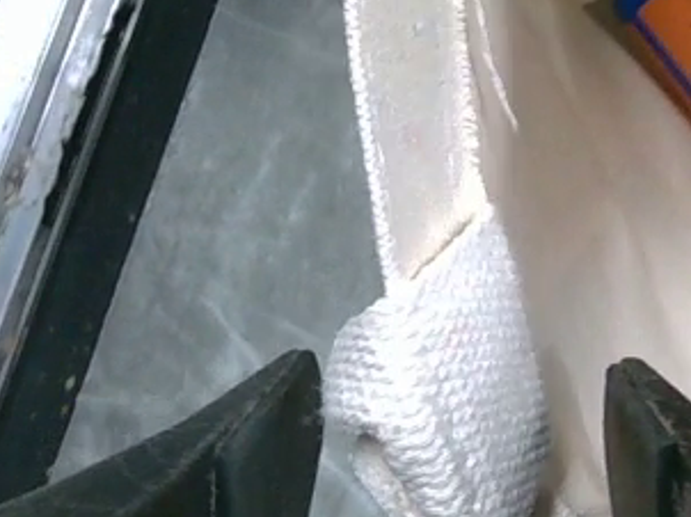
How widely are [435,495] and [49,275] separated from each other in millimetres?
266

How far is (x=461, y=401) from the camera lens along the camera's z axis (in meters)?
0.120

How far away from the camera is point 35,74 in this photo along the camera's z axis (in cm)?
35.7

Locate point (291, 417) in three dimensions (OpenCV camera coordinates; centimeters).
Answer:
(-0.8, 2.3, 13.5)

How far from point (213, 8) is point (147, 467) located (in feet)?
0.927

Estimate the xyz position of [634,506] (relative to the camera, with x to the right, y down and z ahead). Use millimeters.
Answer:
(39, 33, 116)

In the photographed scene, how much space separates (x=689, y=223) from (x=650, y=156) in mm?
27

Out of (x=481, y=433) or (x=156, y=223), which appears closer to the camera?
(x=481, y=433)

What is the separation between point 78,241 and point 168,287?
0.037m

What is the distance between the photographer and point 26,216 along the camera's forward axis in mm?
357

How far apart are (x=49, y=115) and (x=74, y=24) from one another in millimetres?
36

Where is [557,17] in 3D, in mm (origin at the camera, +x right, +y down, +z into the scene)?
(70, -80, 291)

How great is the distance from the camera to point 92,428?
1.157 feet

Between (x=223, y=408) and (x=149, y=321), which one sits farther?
(x=149, y=321)

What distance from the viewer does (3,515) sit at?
8.7 centimetres

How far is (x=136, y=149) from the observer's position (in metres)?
0.356

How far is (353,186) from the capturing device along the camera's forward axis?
0.349 metres

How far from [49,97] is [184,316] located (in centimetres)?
9.6

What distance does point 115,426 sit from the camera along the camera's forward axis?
35.2 cm

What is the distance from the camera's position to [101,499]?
9.0 cm

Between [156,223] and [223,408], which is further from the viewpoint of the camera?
[156,223]
